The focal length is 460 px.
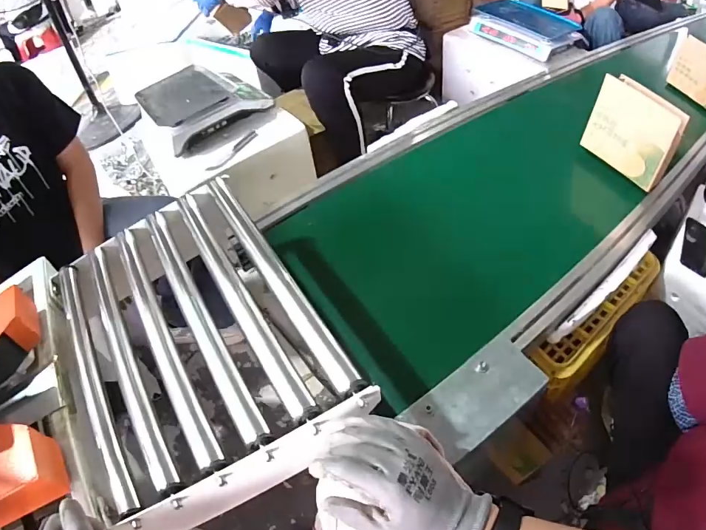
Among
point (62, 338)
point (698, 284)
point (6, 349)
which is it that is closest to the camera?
point (6, 349)

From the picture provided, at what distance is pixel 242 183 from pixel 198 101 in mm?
274

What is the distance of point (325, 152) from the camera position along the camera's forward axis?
1.26 m

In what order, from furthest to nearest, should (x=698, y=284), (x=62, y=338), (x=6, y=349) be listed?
(x=698, y=284) > (x=62, y=338) > (x=6, y=349)

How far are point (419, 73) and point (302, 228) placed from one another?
38.86 inches

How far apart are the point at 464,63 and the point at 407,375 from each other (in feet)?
4.17

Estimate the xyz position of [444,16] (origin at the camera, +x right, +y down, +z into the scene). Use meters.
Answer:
(0.362, -0.959, 1.542)

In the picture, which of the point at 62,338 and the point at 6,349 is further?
the point at 62,338

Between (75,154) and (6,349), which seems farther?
(75,154)

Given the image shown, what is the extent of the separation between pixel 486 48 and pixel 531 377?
120.0 cm

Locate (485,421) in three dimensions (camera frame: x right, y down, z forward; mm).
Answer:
(172, 198, 542)

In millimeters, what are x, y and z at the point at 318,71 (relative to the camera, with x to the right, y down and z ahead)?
(-83, -502, 1103)

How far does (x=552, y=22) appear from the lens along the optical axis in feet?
4.31

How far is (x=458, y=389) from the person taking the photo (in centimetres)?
57.9

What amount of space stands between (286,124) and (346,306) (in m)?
0.68

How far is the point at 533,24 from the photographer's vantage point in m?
1.31

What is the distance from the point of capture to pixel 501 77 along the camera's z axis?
137.5 centimetres

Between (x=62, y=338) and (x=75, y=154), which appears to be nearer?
(x=62, y=338)

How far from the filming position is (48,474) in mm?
376

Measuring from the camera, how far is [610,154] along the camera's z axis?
2.631 ft

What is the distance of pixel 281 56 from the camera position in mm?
1392

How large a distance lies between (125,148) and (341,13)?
43.26 inches

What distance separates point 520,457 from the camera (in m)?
0.75
